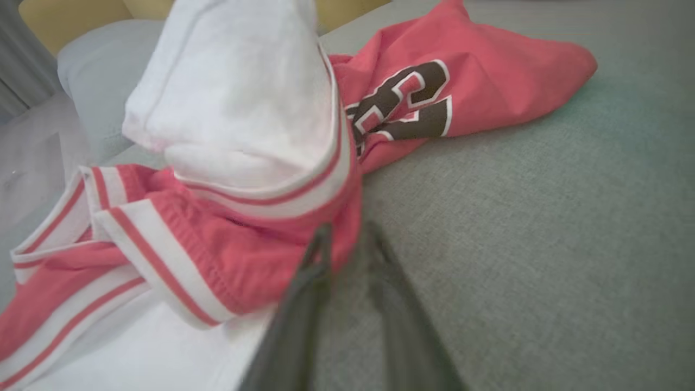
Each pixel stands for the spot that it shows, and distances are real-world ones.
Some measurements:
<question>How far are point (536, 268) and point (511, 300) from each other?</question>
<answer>0.021 meters</answer>
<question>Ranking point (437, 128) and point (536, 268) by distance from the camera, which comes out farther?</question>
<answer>point (437, 128)</answer>
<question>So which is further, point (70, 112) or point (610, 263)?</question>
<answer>point (70, 112)</answer>
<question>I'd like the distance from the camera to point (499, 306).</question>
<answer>0.111 meters</answer>
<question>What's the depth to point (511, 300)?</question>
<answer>0.112 meters</answer>
